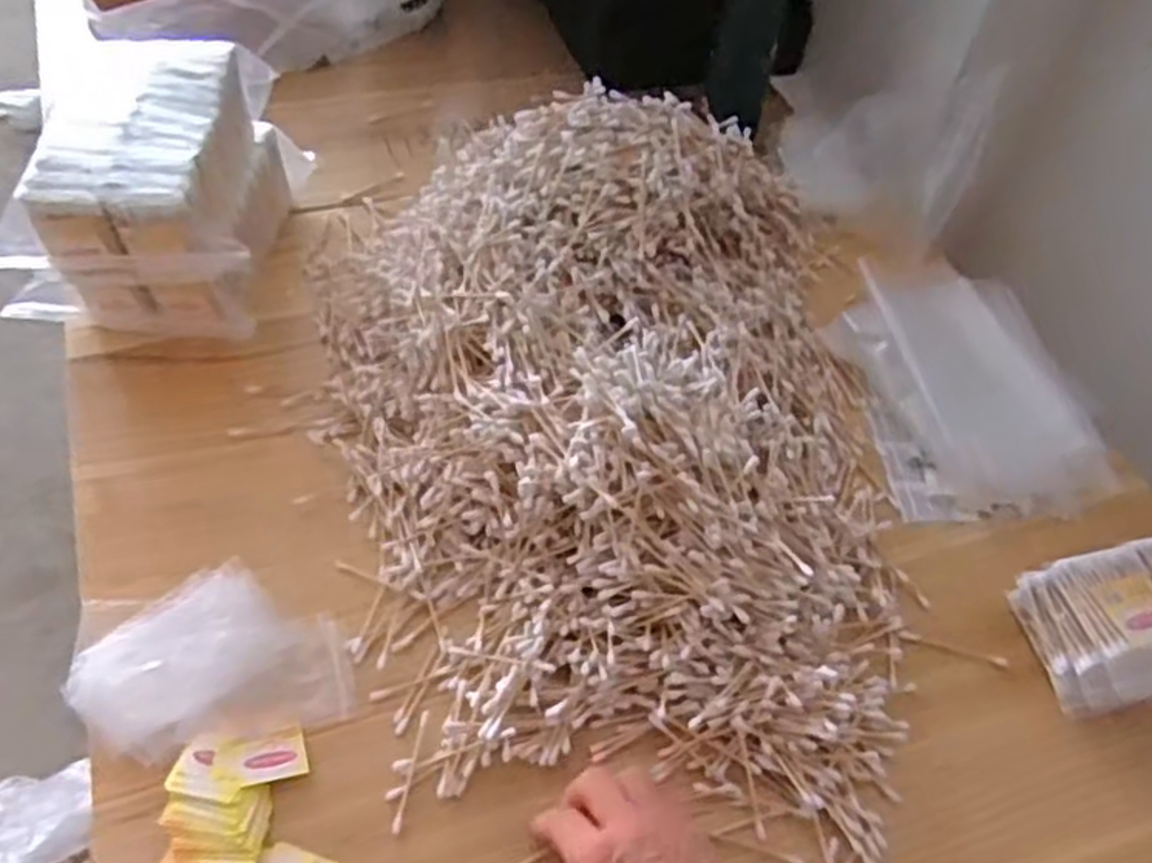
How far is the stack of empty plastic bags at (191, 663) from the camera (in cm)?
55.1
